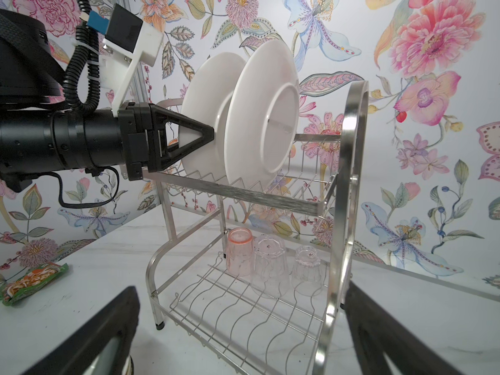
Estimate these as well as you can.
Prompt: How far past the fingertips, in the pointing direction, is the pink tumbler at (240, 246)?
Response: 28.1 centimetres

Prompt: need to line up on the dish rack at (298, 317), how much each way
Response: 12.4 centimetres to the right, then 34.5 centimetres down

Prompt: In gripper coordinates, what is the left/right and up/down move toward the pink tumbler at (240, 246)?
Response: 0.5 centimetres to the right, then 24.1 centimetres down

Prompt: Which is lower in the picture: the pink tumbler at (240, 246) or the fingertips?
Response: the fingertips

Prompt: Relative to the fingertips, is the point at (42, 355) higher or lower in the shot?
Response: lower

